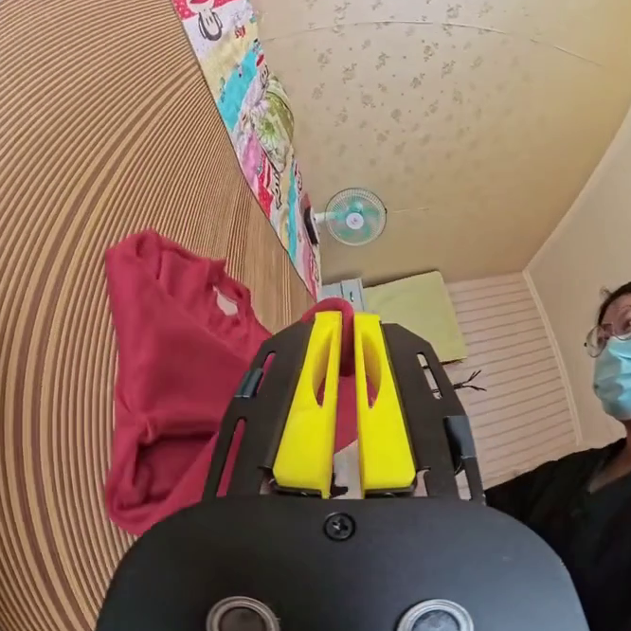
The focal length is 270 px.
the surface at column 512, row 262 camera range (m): 2.52
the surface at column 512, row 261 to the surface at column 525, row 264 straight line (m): 0.30
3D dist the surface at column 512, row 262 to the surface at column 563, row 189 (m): 1.16
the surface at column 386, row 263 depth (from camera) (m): 2.44
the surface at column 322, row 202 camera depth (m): 1.72
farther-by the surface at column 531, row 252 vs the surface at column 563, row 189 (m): 0.87
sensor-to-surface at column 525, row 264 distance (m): 2.58
